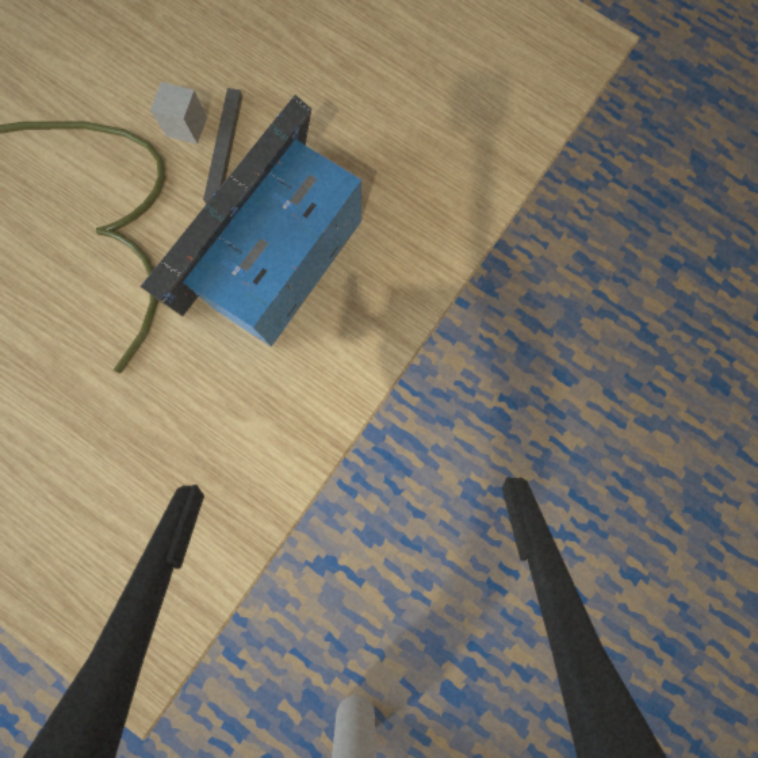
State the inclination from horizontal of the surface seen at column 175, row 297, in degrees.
74
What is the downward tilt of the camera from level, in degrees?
81
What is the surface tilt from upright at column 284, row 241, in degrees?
90
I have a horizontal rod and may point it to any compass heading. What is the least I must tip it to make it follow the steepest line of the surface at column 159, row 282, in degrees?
16
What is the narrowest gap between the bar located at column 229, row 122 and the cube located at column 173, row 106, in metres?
0.016
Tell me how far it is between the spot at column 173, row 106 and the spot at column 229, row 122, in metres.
0.044
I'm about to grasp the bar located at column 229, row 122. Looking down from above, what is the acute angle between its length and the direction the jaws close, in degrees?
82
